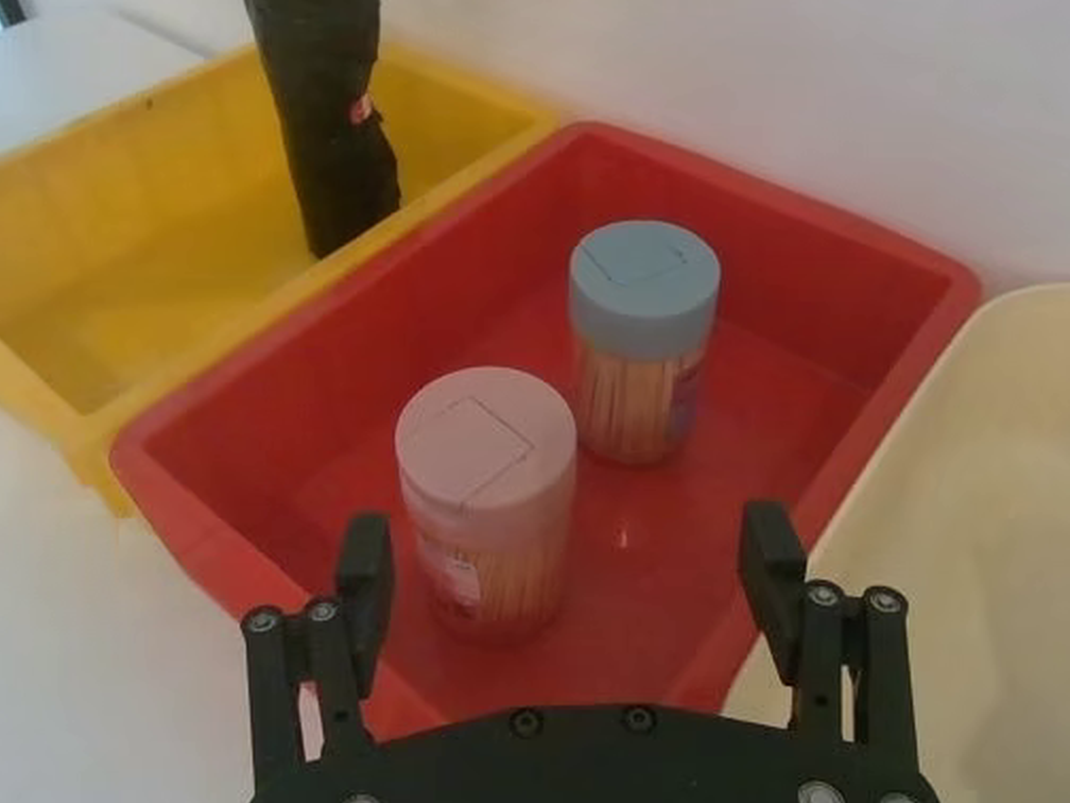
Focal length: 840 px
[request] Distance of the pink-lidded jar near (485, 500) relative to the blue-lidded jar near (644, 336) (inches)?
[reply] About 3.3 in.
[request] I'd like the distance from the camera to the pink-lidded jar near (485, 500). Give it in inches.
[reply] About 8.4 in.
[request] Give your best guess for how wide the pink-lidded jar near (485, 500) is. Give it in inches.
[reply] About 1.8 in.
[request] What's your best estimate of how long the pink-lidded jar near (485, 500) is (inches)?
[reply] About 3.2 in.
